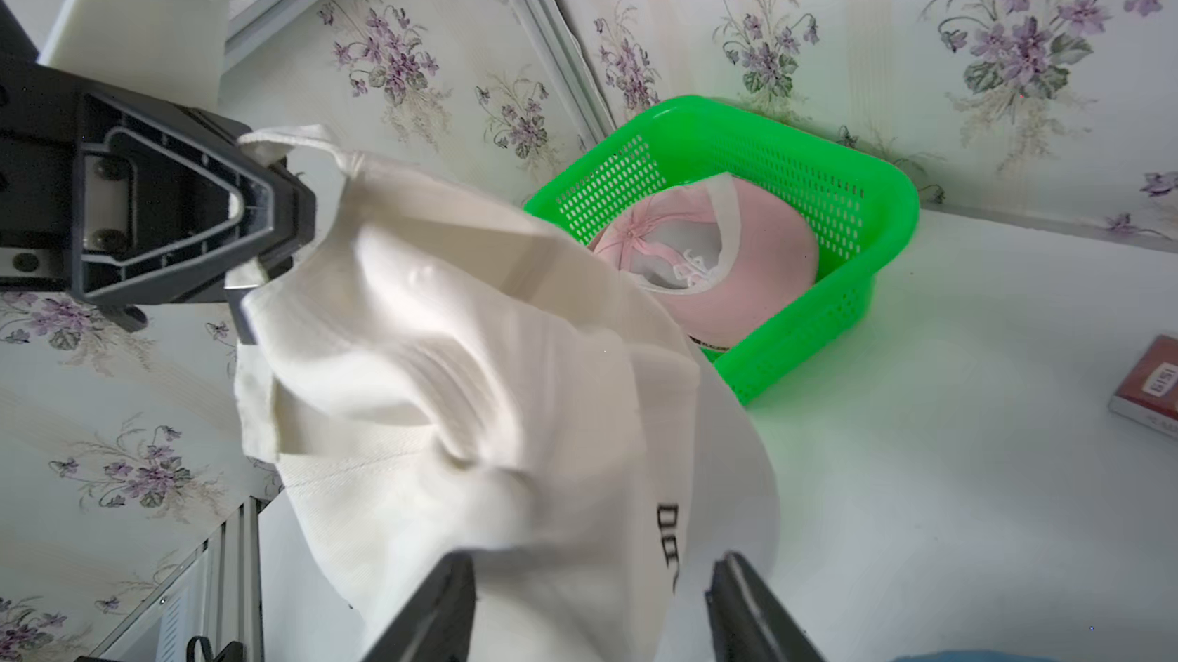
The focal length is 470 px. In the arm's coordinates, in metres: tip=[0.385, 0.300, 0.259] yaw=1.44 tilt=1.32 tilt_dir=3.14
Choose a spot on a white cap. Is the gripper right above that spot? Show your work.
White cap: pixel (487, 399)
Where the gripper would land: below the image
Offset right in the image ~ -0.006 m
Offset up in the image ~ 0.023 m
Image right, in the arm's axes = (cos(yaw), sin(yaw)) = (cos(1.44), sin(1.44)) = (0.130, 0.991)
Image up, in the arm's axes = (-sin(yaw), cos(yaw)) = (-0.991, 0.130)
Move = offset right * image right + offset up * image up = -0.006 * (0.130, 0.991) + 0.023 * (-0.991, 0.130) = (-0.024, -0.003) m
Goal = tip + move = (0.385, 0.300) + (-0.024, -0.003) = (0.361, 0.297) m
Distance to move = sqrt((-0.024)**2 + (-0.003)**2) = 0.024 m
Lined up (within 0.02 m)? 0.024 >= 0.02, so no
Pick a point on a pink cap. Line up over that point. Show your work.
Pink cap: pixel (763, 248)
Where the gripper would land: below the image
Offset right in the image ~ 0.076 m
Offset up in the image ~ 0.323 m
Image right, in the arm's axes = (cos(yaw), sin(yaw)) = (cos(1.44), sin(1.44)) = (0.130, 0.991)
Image up, in the arm's axes = (-sin(yaw), cos(yaw)) = (-0.991, 0.130)
Move = offset right * image right + offset up * image up = 0.076 * (0.130, 0.991) + 0.323 * (-0.991, 0.130) = (-0.310, 0.117) m
Goal = tip + move = (0.385, 0.300) + (-0.310, 0.117) = (0.075, 0.417) m
Distance to move = sqrt((-0.310)**2 + 0.117**2) = 0.331 m
Already lined up (within 0.02 m)? 0.331 >= 0.02, so no
